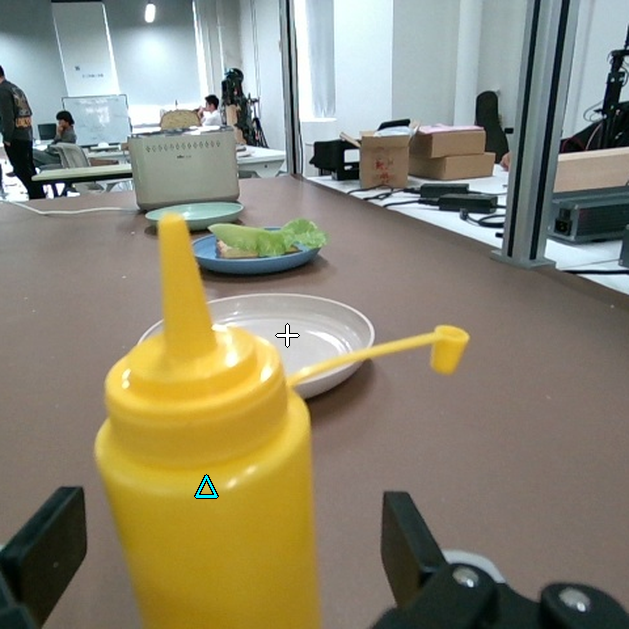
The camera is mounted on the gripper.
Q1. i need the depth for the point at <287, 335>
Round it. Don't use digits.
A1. Forty-seven centimetres.

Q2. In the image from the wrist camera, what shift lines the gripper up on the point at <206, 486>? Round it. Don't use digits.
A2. Zero centimetres to the left / four centimetres up.

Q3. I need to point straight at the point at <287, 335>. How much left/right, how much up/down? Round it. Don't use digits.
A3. Three centimetres to the right / one centimetre up.

